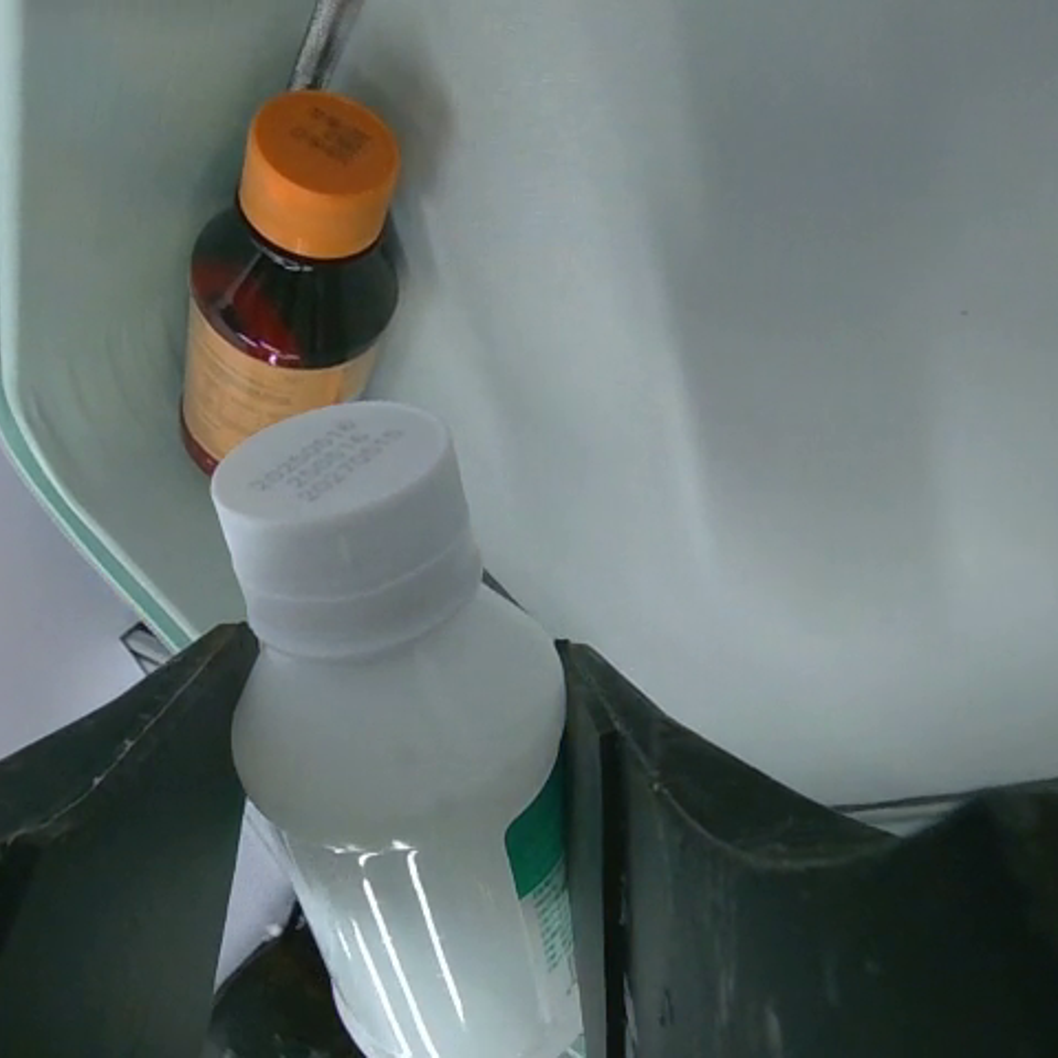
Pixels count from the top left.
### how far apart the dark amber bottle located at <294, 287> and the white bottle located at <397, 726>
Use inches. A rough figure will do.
They're about 5 in apart.

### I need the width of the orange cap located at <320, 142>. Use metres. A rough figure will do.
About 0.03 m.

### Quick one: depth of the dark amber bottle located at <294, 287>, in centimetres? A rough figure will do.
20 cm or so.

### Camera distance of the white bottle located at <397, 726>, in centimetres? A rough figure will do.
11 cm, roughly.

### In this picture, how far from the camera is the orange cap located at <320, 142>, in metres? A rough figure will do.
Around 0.18 m.

